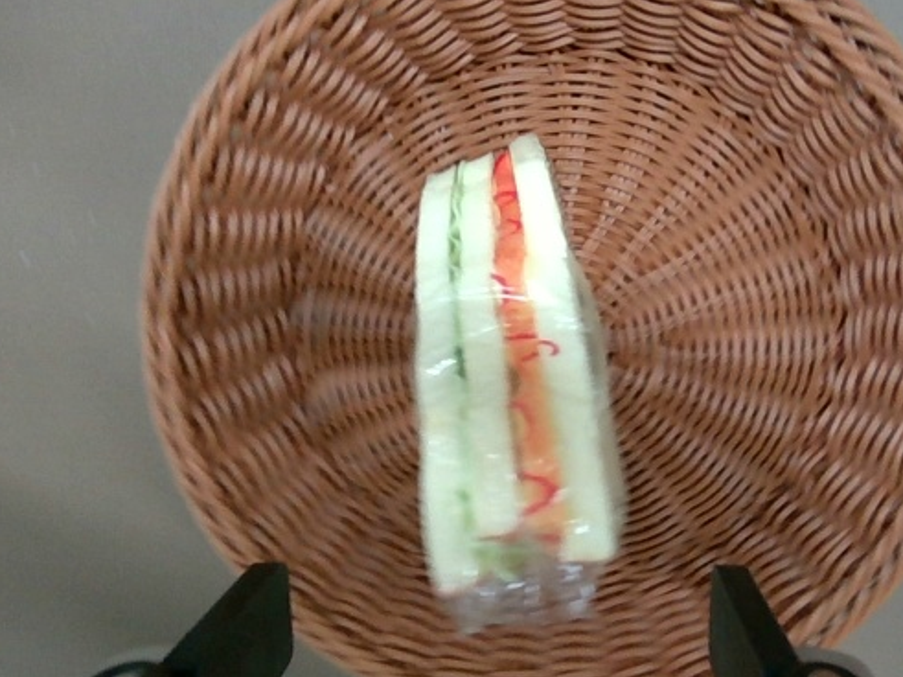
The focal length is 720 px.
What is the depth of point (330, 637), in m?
0.272
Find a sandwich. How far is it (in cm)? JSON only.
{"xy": [514, 378], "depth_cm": 20.1}
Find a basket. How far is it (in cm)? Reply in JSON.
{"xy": [793, 265], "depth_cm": 27.3}
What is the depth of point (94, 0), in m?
0.280
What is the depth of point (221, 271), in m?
0.259
